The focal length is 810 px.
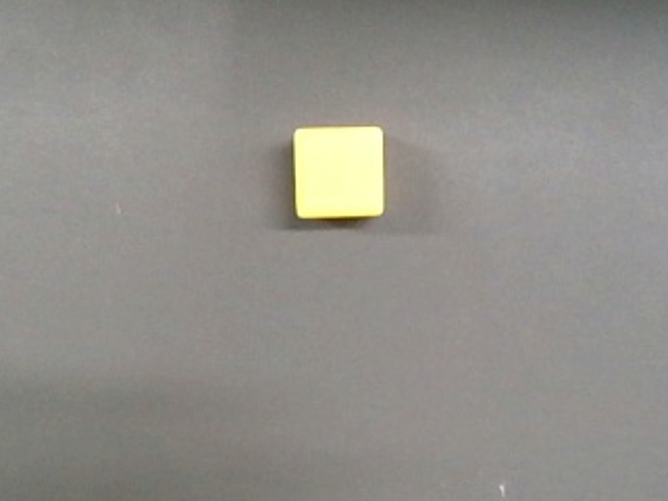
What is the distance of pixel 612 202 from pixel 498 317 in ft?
0.326

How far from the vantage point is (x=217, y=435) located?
0.524 m

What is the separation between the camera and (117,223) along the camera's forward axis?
517mm

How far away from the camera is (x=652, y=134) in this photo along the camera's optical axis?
50.5 centimetres

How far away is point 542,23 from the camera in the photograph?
50.2 cm

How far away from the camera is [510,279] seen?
1.682ft

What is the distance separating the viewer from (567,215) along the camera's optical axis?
50.9 cm

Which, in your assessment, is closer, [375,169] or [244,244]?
[375,169]

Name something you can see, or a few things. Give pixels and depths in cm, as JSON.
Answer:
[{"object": "block", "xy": [338, 173], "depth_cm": 46.2}]

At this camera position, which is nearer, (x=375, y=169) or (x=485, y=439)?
(x=375, y=169)

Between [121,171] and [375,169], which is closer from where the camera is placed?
[375,169]

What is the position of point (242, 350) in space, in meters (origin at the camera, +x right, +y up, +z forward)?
(-0.060, -0.065, 0.520)

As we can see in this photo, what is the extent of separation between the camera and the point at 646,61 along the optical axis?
0.502 meters

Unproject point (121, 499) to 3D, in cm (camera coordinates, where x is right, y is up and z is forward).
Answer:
(-14.4, -16.9, 52.9)

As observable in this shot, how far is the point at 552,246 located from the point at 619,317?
6.3cm

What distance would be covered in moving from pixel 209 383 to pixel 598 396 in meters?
0.252

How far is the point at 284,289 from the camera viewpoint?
51.7 centimetres

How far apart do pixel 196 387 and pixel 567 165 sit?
27.4 centimetres
